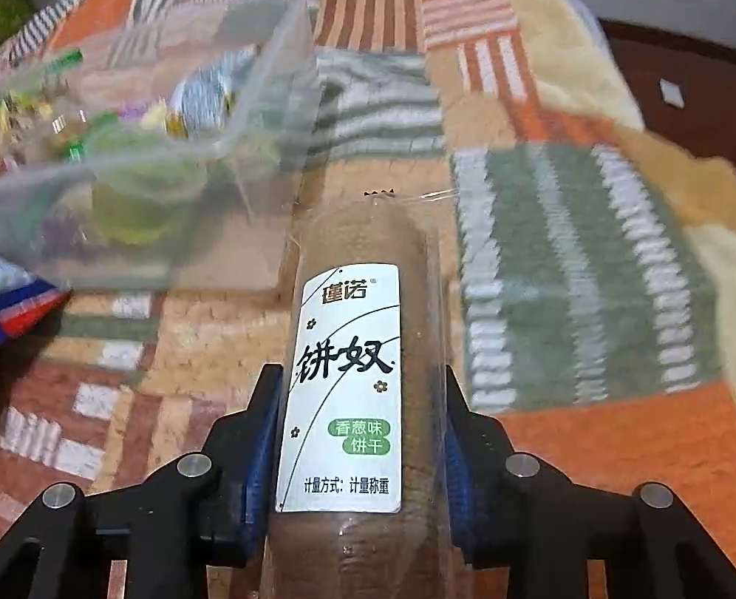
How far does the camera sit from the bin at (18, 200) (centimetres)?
13.3 cm

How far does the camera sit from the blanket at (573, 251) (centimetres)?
16.4 cm

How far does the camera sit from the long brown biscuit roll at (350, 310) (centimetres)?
10.3 cm

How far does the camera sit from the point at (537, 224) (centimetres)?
17.5 cm

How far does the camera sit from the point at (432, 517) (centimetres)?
8.2 cm

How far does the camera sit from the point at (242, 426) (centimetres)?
9.1 cm

